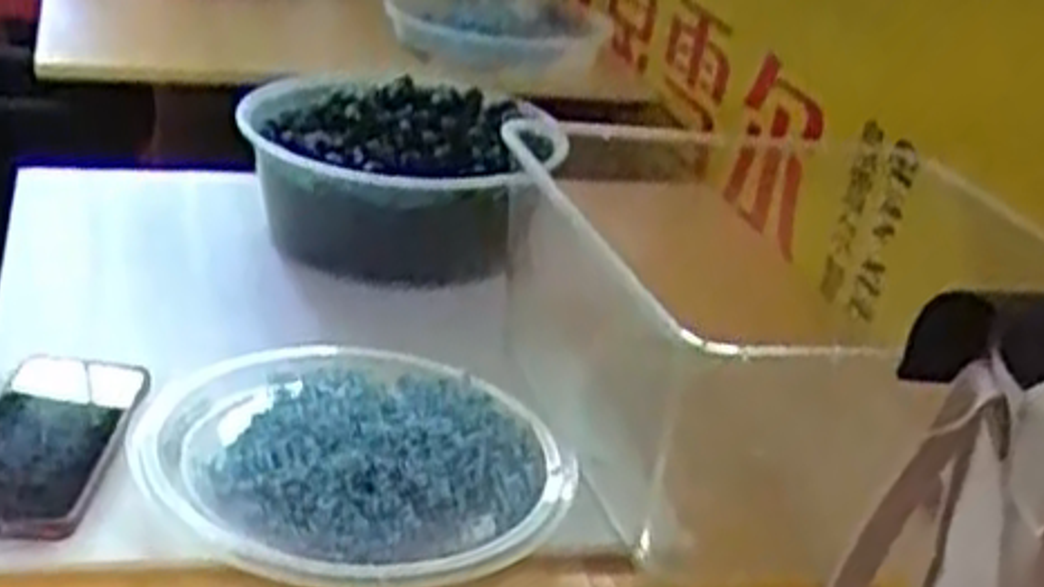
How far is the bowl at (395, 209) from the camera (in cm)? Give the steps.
Endpoints: (237, 126), (508, 207)
True span ~ 20.5 cm
Span in pixels = sqrt((508 - 237)**2 + (207 - 126)**2) = 283 px
Focal length ~ 1350 px
Distance from the camera = focal length * true span / span in pixels = 1350 * 20.5 / 283 = 97.8 cm
